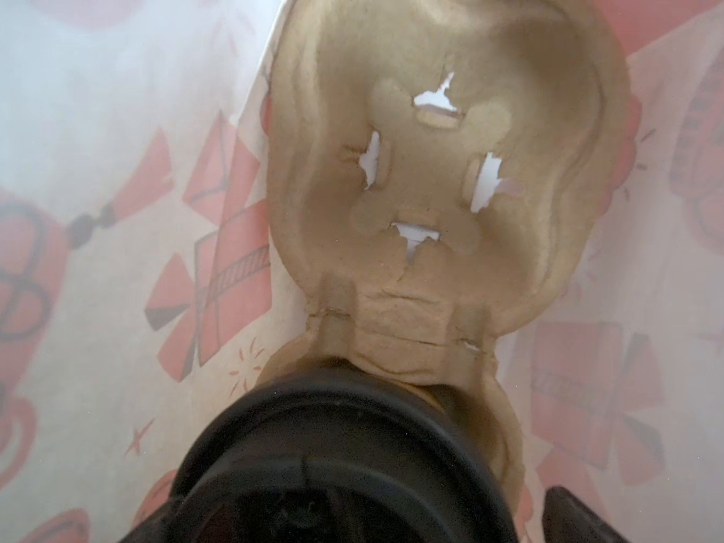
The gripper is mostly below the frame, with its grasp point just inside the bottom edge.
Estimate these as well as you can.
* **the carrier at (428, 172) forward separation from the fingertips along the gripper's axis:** 7.9 centimetres
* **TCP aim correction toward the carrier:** 2.1 centimetres right, 7.0 centimetres up
